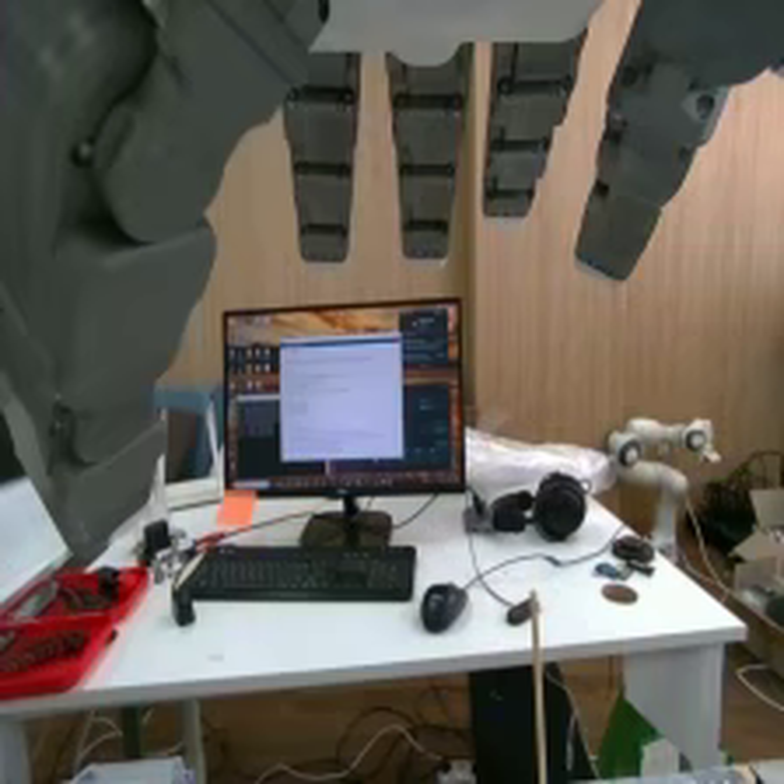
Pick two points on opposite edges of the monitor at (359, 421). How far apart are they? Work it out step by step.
Real size ≈ 52.5 cm
Endpoints: (227, 426), (465, 418)
Size in pixels = √((465 − 227)² + (426 − 418)²) = 238 px
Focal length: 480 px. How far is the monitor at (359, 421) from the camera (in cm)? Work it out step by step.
Distance from the camera = focal length × real size ÷ size in pixels = 480 × 52.5 ÷ 238 = 105.9 cm
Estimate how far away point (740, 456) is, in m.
2.812
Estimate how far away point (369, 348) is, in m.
1.049
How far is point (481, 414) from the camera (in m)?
2.258
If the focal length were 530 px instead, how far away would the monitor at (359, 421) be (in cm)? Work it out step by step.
Distance from the camera = focal length × real size ÷ size in pixels = 530 × 52.5 ÷ 238 = 116.9 cm
